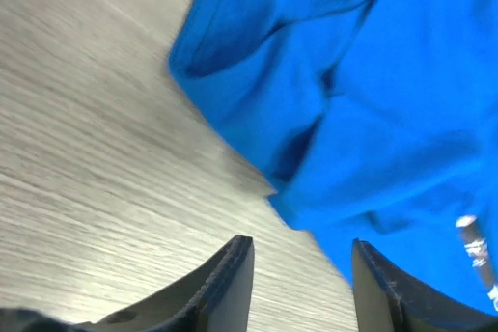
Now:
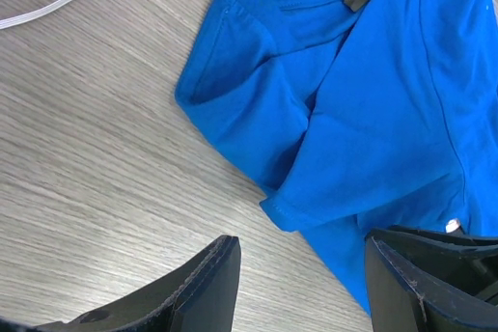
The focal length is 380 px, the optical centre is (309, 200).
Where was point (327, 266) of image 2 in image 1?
[333, 264]
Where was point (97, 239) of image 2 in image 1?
[73, 236]
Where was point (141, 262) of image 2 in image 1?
[125, 262]
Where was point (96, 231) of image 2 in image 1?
[70, 225]
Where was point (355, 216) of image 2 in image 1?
[370, 214]
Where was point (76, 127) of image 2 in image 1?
[45, 100]
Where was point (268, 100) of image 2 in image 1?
[282, 77]
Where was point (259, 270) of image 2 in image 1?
[259, 269]
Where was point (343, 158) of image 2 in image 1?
[361, 147]
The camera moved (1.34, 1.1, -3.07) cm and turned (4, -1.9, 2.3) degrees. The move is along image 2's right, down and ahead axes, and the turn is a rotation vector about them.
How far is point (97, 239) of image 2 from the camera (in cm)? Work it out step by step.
In image 1: (73, 236)
Lens distortion: small
Without the rotation = (73, 236) rotated by (-4, 1.9, -2.3) degrees = (90, 271)
Shift in y = 271 - 239 = 32 px
Pixels from centre = 271 - 200 = 71 px
Depth = (focal length * move down - pixels from centre * move ahead) / shift = (380 * 1.1 - 71 * (-3.07)) / 32 = (418 - (-217.97)) / 32 = 635.97 / 32 = 19.9 cm
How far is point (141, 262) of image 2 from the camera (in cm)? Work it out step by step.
In image 1: (125, 262)
Lens distortion: small
Without the rotation = (125, 262) rotated by (-4, 1.9, -2.3) degrees = (141, 296)
Shift in y = 296 - 262 = 34 px
Pixels from centre = 296 - 200 = 96 px
Depth = (focal length * move down - pixels from centre * move ahead) / shift = (380 * 1.1 - 96 * (-3.07)) / 34 = (418 - (-294.72)) / 34 = 712.72 / 34 = 21.0 cm
